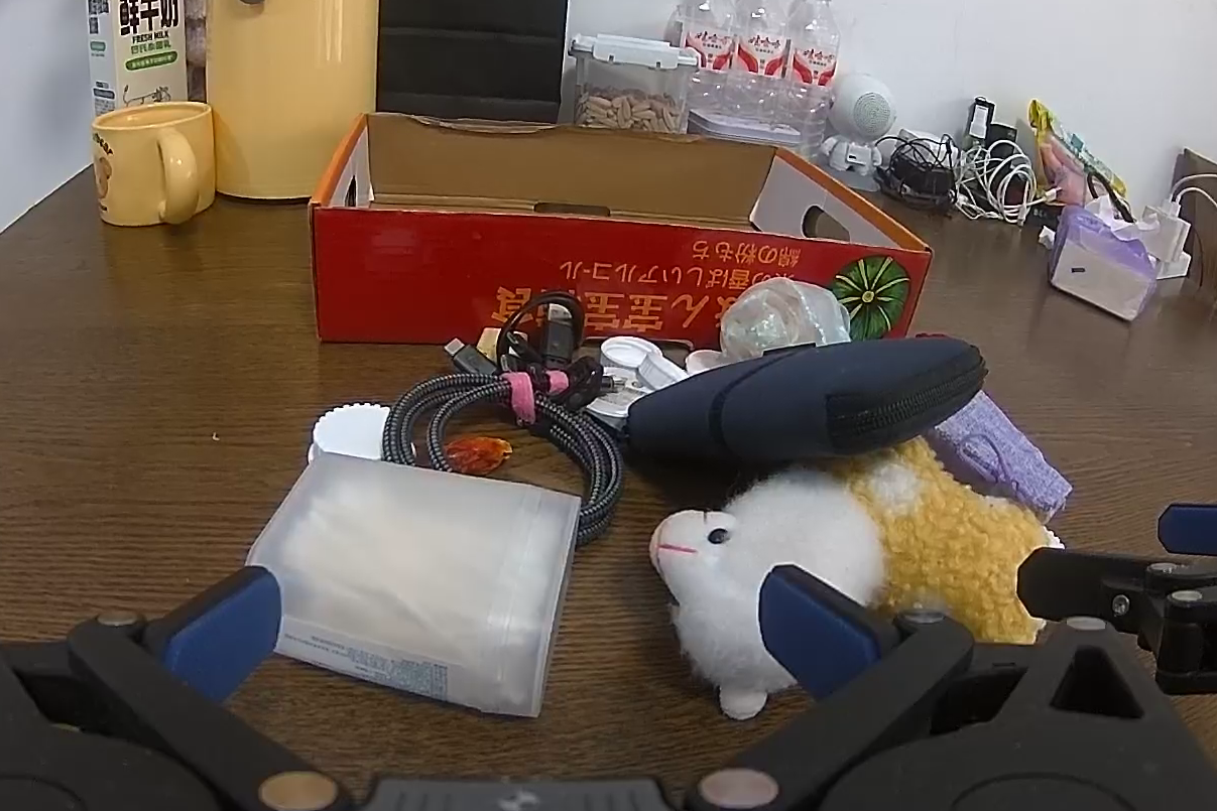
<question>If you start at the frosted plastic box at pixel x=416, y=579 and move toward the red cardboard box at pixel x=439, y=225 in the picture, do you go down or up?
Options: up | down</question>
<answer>up</answer>
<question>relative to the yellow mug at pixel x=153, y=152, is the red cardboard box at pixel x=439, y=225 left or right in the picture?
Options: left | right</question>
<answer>right</answer>
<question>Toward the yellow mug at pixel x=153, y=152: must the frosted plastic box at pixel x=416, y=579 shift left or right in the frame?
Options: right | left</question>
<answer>left</answer>
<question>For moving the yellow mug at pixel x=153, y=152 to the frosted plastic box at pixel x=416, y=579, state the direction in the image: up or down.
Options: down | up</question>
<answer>down</answer>
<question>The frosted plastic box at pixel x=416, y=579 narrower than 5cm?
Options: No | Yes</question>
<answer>No</answer>
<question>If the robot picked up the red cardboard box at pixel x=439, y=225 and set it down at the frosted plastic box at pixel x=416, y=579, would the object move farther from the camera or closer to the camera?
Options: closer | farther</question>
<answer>closer</answer>
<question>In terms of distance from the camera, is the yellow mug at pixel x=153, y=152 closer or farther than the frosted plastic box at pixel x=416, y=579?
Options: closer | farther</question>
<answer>farther</answer>
